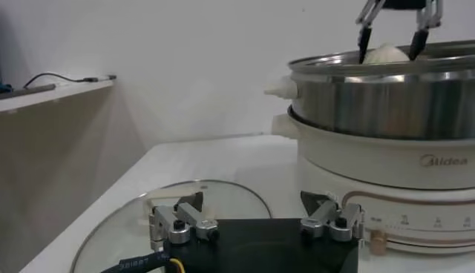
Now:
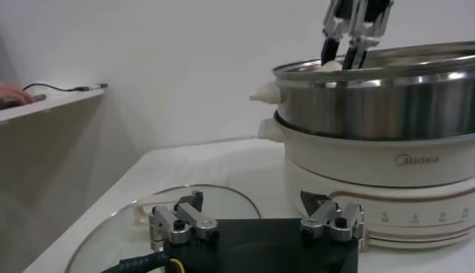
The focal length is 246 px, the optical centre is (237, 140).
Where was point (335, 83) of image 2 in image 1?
[354, 78]
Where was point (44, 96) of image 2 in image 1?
[53, 85]
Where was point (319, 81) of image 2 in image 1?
[337, 75]
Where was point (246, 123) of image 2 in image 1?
[254, 119]
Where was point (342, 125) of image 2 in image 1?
[361, 122]
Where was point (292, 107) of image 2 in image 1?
[308, 103]
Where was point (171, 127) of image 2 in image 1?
[178, 121]
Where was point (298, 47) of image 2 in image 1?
[311, 42]
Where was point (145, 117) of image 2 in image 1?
[153, 110]
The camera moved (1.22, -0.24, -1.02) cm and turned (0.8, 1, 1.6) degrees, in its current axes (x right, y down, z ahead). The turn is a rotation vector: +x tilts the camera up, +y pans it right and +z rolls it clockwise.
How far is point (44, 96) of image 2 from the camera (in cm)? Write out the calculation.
Same point in image 1: (53, 85)
Lens distortion: small
Without the rotation = (53, 85) rotated by (-0.8, -1, -1.6) degrees = (45, 93)
Parallax in y = 93 - 96 = -3 px, too small to triangulate
Estimated depth ≈ 57.9 cm
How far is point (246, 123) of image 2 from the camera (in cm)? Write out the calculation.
Same point in image 1: (254, 119)
Lens distortion: small
Without the rotation = (254, 119) rotated by (-0.8, -1, -1.6) degrees = (249, 122)
Parallax in x = 249 - 246 = 3 px, too small to triangulate
Estimated depth ≈ 75.3 cm
